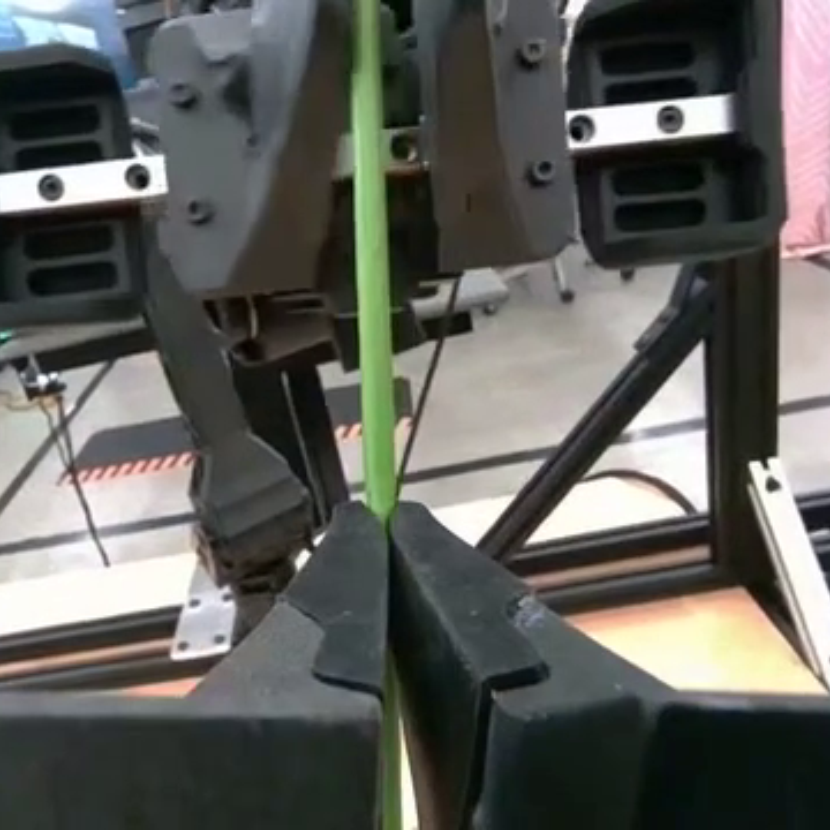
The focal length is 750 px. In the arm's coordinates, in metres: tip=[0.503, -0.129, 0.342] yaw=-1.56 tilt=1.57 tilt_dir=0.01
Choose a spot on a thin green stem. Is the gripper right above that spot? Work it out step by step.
Thin green stem: pixel (374, 277)
Spot straight below the gripper: (381, 552)
Offset right in the image ≈ 0.007 m
Offset up in the image ≈ 0.019 m
Image right, in the arm's axes = (cos(yaw), sin(yaw)) = (cos(-1.56), sin(-1.56)) = (0.011, -1.000)
Image up, in the arm's axes = (-sin(yaw), cos(yaw)) = (1.000, 0.011)
Move = offset right × image right + offset up × image up = 0.007 × (0.011, -1.000) + 0.019 × (1.000, 0.011) = (0.019, -0.007) m
Goal = tip + move = (0.503, -0.129) + (0.019, -0.007) = (0.522, -0.136) m
Length of the move = √(0.019² + (-0.007)²) = 0.02025 m
Lined up (within 0.02 m)? 0.02025 ≥ 0.02, so no
